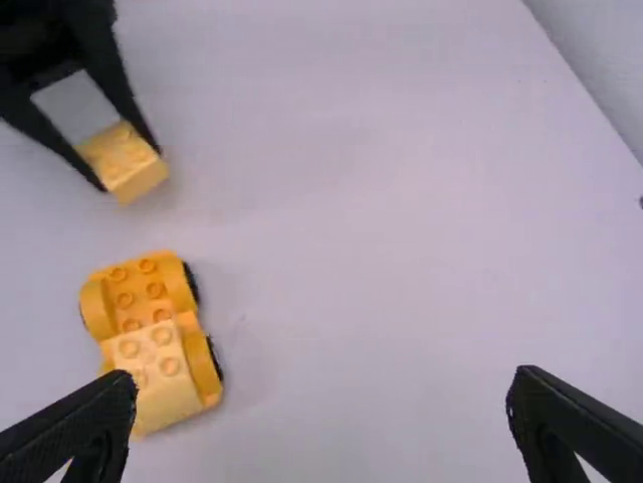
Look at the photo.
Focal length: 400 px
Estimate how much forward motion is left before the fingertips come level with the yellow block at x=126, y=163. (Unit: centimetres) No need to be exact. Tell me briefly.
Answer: The yellow block at x=126, y=163: 15 cm.
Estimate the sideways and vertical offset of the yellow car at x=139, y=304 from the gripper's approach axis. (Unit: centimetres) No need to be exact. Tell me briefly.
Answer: You'd move 10 cm left and 5 cm down.
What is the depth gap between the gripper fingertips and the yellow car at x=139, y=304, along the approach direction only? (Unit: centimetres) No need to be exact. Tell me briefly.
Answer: 11 cm ahead.
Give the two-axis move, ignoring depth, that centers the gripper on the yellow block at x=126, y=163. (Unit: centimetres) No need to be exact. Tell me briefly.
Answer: 11 cm left and 2 cm up, roughly.
